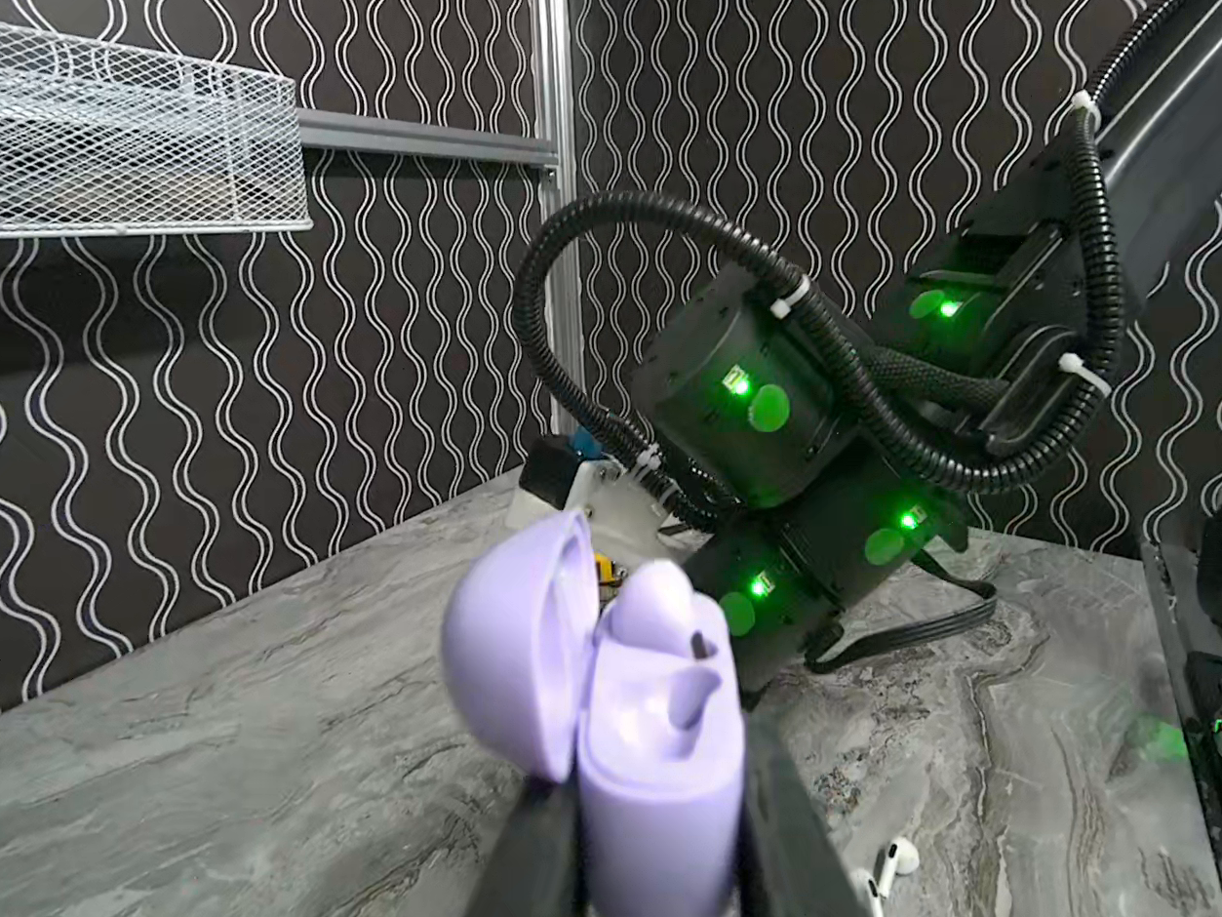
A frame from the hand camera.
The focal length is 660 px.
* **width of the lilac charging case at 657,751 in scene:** 2.9 cm.
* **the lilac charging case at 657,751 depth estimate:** 7.8 cm.
